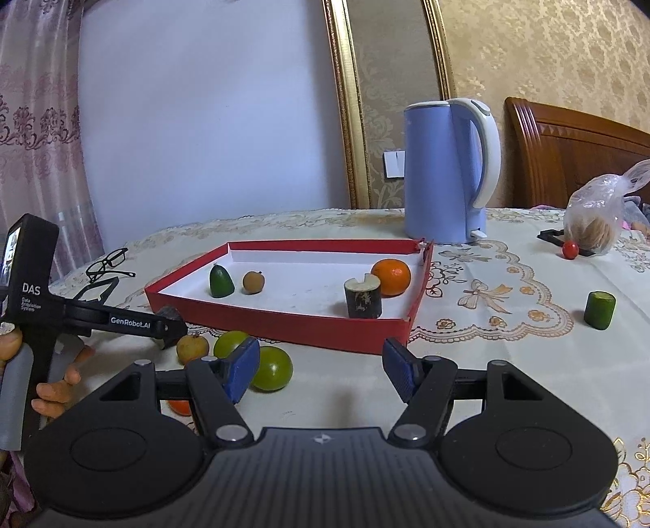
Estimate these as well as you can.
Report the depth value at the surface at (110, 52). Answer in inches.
34.5 in.

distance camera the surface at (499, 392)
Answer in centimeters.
6.7 cm.

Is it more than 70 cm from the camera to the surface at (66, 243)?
Yes.

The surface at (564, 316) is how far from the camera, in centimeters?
22.4 cm.

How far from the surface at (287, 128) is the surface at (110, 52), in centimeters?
102.6 cm.

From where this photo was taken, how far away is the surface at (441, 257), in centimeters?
40.4 cm.

